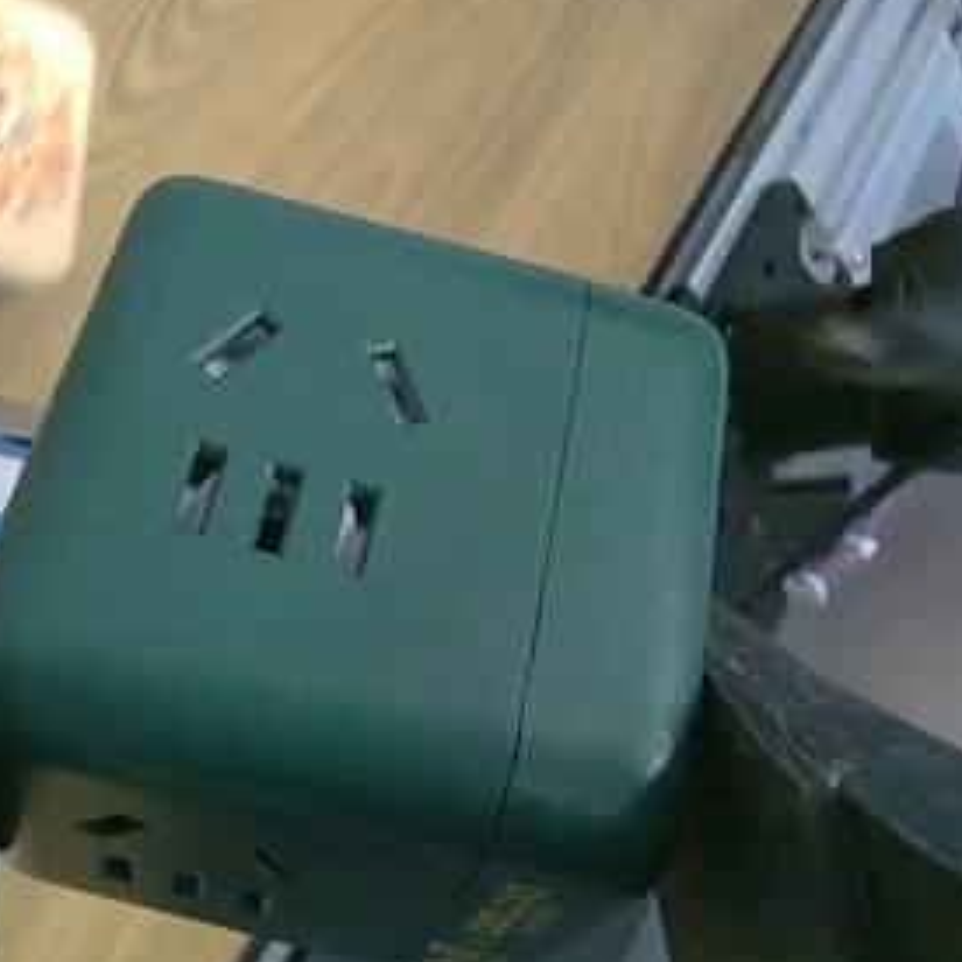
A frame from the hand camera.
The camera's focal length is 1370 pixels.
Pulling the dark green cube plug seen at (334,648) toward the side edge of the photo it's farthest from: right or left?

right

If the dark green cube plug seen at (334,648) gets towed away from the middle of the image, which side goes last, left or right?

right

